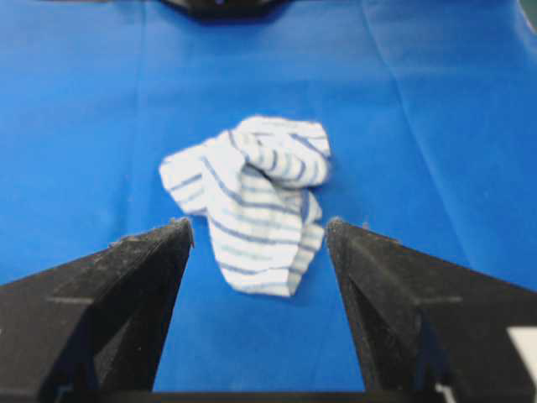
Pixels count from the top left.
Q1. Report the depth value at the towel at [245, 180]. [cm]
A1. 40 cm

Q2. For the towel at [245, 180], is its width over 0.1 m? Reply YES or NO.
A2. YES

